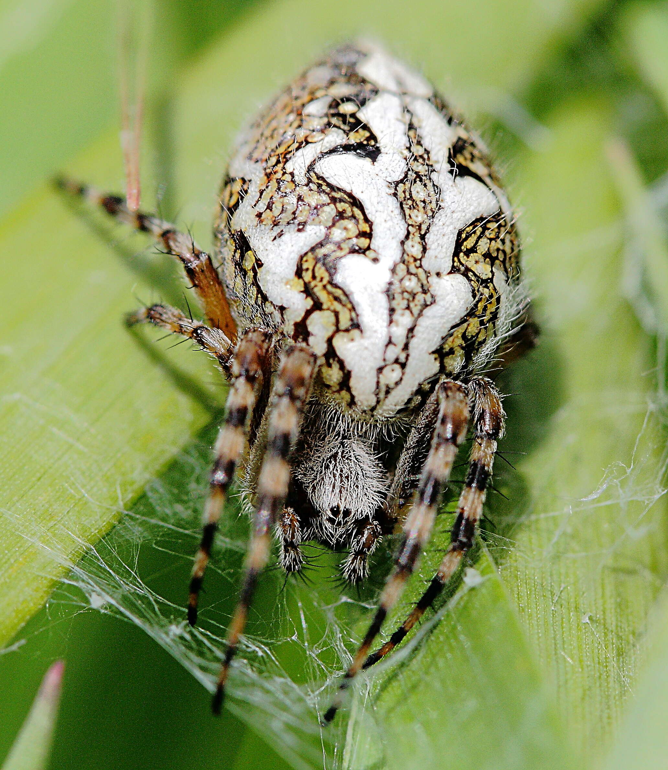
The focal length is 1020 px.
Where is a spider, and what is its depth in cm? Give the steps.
Pixel: (350, 327)
Edge pixels: (327, 720), (359, 41)
Size in pixels = sqrt((359 - 327)^2 + (720 - 41)^2) = 680 px
True size: about 1.7 cm
Distance from the camera = focal length * true size / size in pixels = 1020 * 1.7 / 680 = 2.5 cm
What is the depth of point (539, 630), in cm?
2.4
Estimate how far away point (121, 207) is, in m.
0.029
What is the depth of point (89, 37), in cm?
3.3
